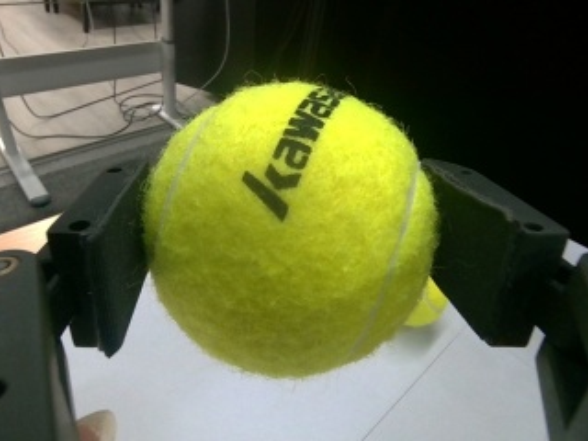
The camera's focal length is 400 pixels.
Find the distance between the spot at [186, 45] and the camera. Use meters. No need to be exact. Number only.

1.99

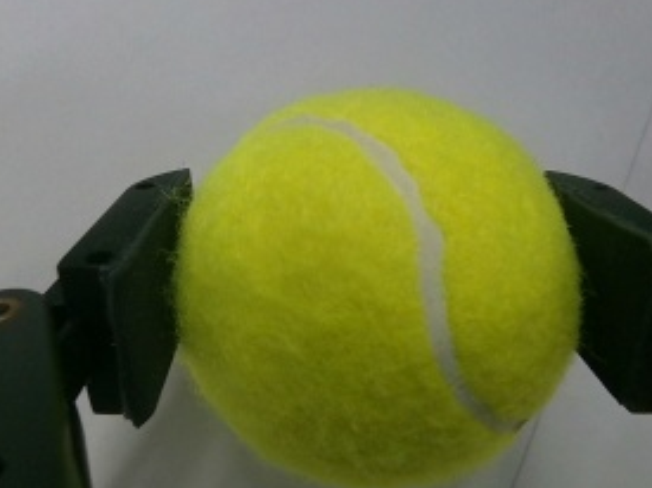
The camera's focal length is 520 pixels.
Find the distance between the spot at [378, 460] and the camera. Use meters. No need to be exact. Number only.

0.07

